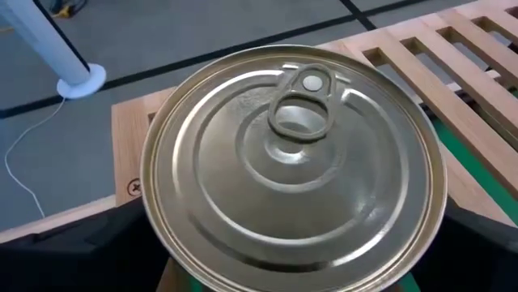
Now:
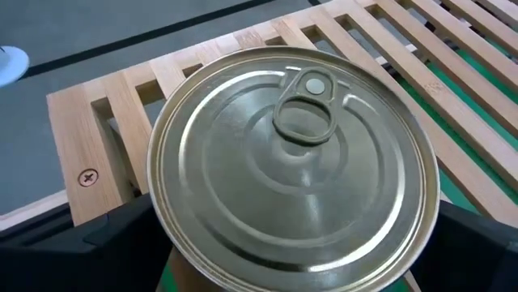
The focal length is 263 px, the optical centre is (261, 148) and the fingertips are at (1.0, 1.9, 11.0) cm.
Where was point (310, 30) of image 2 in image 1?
[372, 53]
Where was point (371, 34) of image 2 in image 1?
[442, 58]
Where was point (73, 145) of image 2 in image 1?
[127, 154]
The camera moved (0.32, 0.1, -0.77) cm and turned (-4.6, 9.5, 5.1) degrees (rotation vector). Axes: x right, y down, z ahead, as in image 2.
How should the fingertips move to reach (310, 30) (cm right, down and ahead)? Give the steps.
Same point in image 1: (372, 53)
Lens distortion: small
Without the rotation = (372, 53) rotated by (4.6, -9.5, -5.1) degrees = (317, 26)
Shift in x = 317 - 310 = 7 px, too small to triangulate
Depth ≈ 18.2 cm
Right of the camera = (x - centre x) × depth / focal length = (310 - 261) × 18.2 / 263 = 3.4 cm
Down from the camera = (y - centre y) × depth / focal length = (30 - 148) × 18.2 / 263 = -8.2 cm
From the fingertips = (right, down, depth) - fingertips = (3.4, -8.2, 18.2) - (1.0, 1.9, 11.0) = (2.4, -10.1, 7.2) cm
If I closed now, would that point be between the fingertips? no
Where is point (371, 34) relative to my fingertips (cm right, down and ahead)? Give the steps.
Same point in image 1: (442, 58)
Lens distortion: small
Without the rotation = (442, 58) rotated by (4.6, -9.5, -5.1) degrees = (380, 30)
Shift in x = 380 - 371 = 9 px, too small to triangulate
Depth ≈ 17.6 cm
Right of the camera = (x - centre x) × depth / focal length = (371 - 261) × 17.6 / 263 = 7.4 cm
Down from the camera = (y - centre y) × depth / focal length = (34 - 148) × 17.6 / 263 = -7.6 cm
From the fingertips = (right, down, depth) - fingertips = (7.4, -7.6, 17.6) - (1.0, 1.9, 11.0) = (6.4, -9.5, 6.6) cm
If I closed now, would that point be between the fingertips? no
